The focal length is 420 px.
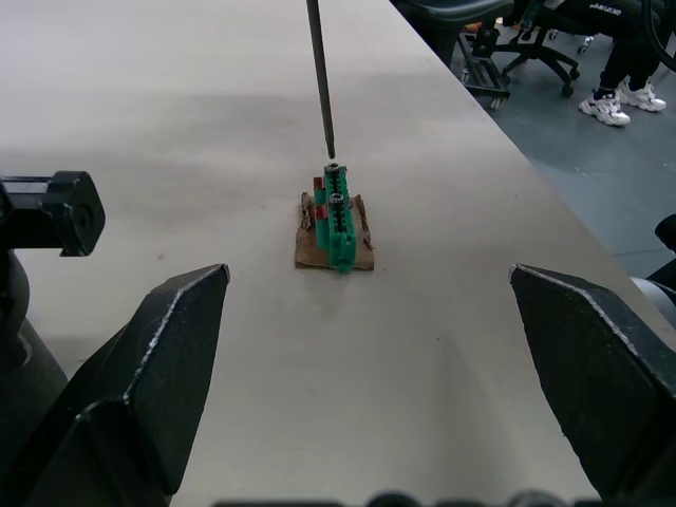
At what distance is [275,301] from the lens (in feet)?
0.432

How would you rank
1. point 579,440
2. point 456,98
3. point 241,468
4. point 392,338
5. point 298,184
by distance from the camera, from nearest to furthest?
point 579,440 < point 241,468 < point 392,338 < point 298,184 < point 456,98

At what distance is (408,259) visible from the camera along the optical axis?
150 millimetres

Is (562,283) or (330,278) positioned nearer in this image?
(562,283)

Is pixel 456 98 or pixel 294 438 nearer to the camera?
pixel 294 438

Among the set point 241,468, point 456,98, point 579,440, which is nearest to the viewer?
point 579,440

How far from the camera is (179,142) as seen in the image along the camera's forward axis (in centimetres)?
19.7

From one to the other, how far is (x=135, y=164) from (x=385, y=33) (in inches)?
10.06

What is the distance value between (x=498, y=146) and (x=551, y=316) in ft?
0.518

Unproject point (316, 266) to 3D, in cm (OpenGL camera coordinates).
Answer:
(-0.7, -0.6, -14.3)

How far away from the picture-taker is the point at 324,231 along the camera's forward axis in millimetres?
143

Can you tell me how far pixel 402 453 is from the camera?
0.100m

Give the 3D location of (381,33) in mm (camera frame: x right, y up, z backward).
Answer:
(37, 181, -347)

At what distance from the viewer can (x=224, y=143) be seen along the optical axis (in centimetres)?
19.9

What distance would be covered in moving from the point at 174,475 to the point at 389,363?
0.065m

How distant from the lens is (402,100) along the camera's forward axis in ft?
0.827

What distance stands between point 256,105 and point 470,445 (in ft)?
0.650

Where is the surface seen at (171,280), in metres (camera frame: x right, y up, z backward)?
(-0.033, -0.006, -0.082)

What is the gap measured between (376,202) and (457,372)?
0.081 m

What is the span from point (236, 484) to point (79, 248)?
61 millimetres

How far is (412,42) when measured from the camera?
0.338 metres

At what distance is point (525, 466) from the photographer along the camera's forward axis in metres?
0.099

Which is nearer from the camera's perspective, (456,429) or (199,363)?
(199,363)
